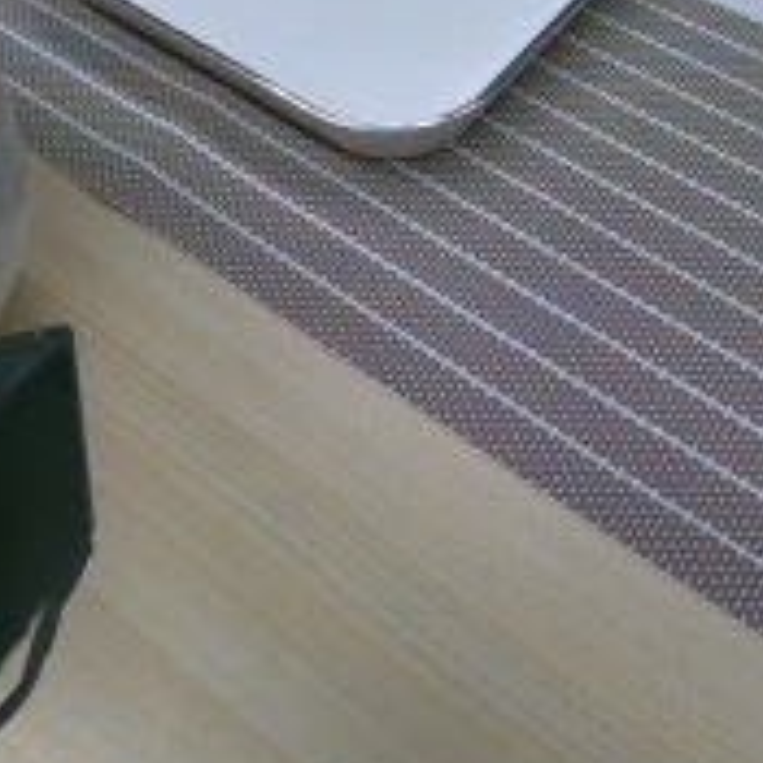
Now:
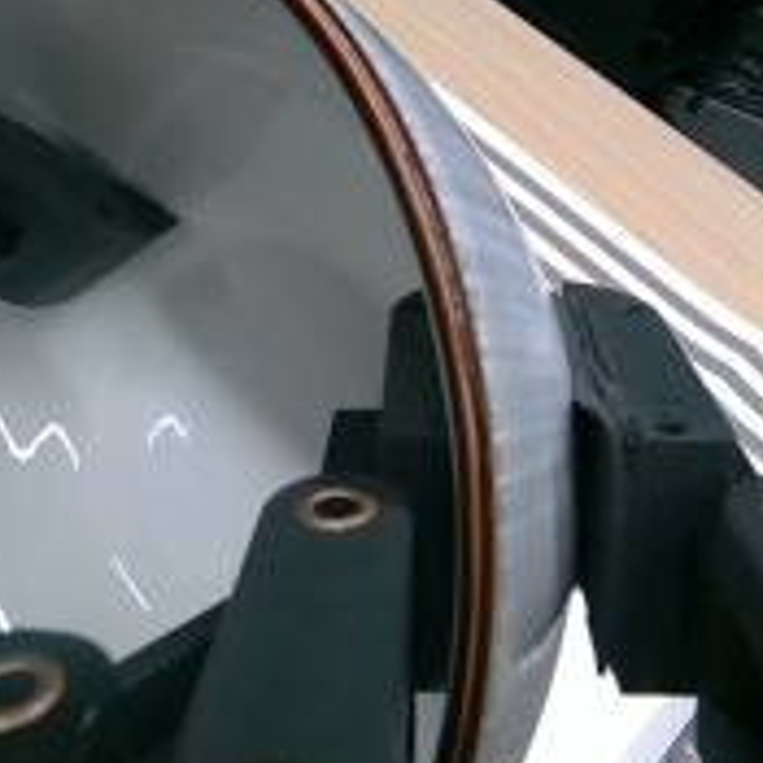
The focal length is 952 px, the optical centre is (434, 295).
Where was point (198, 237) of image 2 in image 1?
out of view
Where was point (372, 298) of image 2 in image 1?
out of view
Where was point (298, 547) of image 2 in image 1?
on the gripper
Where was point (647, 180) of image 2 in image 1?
out of view
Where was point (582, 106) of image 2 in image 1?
out of view
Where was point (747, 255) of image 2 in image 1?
out of view
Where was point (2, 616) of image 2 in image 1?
out of view
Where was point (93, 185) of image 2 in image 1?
out of view
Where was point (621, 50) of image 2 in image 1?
out of view
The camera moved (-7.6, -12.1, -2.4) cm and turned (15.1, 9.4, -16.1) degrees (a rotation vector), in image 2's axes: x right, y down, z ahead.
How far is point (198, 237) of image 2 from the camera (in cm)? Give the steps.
Same point in image 1: out of view, so can't triangulate
Depth by eye ≈ 16.2 cm
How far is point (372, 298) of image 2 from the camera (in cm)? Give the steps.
Same point in image 1: out of view, so can't triangulate
Depth by eye ≈ 14.8 cm
